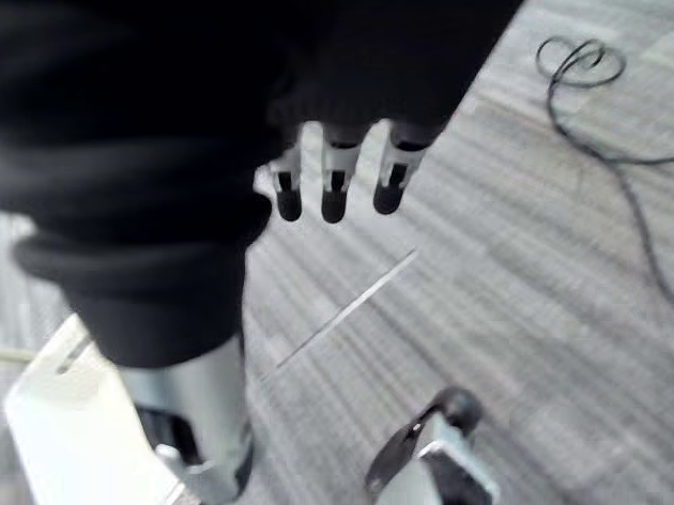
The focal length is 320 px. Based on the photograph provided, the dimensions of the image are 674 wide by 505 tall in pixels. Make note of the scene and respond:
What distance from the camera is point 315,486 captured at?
0.440 meters

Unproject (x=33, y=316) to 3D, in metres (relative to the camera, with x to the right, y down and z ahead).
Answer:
(-0.820, 0.172, 0.845)

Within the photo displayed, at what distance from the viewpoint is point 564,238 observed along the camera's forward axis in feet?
1.617

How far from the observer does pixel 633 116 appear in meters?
0.540

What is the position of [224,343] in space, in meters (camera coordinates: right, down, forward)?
(-0.021, 0.017, 0.060)

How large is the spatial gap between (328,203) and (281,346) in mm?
419

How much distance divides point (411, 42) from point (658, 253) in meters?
0.569

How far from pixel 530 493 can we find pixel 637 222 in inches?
15.56

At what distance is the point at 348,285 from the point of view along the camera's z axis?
565 mm

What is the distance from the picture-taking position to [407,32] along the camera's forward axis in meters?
0.058

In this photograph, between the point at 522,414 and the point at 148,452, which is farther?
the point at 148,452

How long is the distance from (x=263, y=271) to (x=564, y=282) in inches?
19.65

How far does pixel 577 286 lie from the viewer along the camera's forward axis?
1.497 ft

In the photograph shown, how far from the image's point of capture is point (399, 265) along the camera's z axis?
0.551 meters

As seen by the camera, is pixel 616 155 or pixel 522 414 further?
pixel 616 155

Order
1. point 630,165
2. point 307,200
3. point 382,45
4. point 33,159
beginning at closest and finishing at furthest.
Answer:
point 33,159 → point 382,45 → point 630,165 → point 307,200

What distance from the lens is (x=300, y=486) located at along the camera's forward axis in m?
0.446

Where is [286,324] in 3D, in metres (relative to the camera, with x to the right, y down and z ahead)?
(-0.091, 0.128, 0.569)

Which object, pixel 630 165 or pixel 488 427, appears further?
pixel 630 165

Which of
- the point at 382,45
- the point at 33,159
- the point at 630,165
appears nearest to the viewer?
the point at 33,159

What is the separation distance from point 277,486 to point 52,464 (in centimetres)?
37.7

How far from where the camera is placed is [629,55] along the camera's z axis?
1.937 ft

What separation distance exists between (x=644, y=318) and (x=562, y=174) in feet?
0.805
